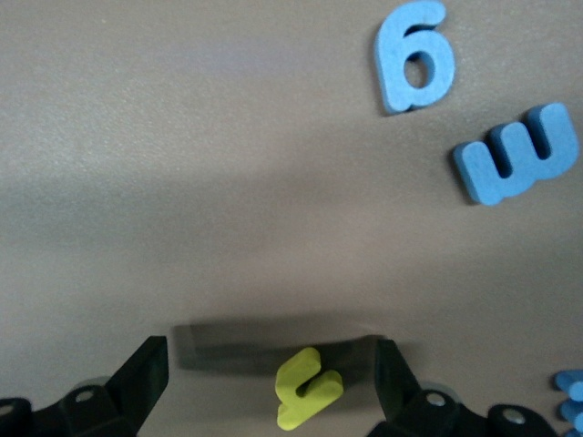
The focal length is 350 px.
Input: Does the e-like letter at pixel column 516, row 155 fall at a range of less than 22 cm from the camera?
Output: Yes
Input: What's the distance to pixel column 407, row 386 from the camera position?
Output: About 11.5 cm
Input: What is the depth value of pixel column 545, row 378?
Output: About 14.6 cm
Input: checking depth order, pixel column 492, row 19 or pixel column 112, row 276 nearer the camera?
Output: Pixel column 492, row 19
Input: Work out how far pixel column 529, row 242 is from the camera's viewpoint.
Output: About 13.4 cm
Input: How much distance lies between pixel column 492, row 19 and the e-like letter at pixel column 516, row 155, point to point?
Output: About 4.6 cm
